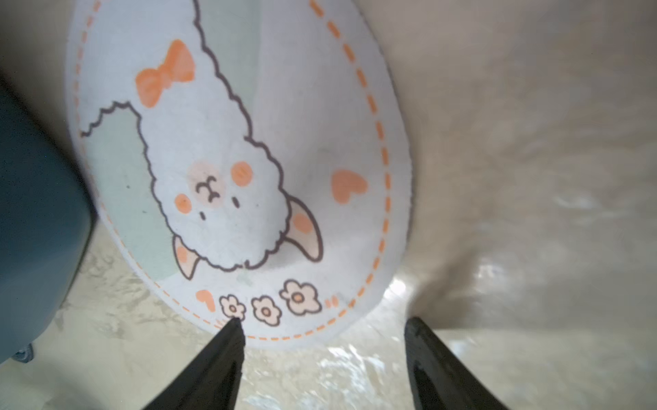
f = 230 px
- how far is the round white lamb-print coaster at x=238, y=133 off the gripper centerline, left or right?
- Left by 3.6 centimeters
- How far is the orange bow at x=154, y=80 from my fingertips?
- 12.3 centimeters
- How far forward until the jaws are level with the round white lamb-print coaster at x=238, y=133?
- 3.2 centimeters
- Does pointing the jaws straight at the round white lamb-print coaster at x=238, y=133 require an upward or a downward shift in the gripper camera image?
- Up
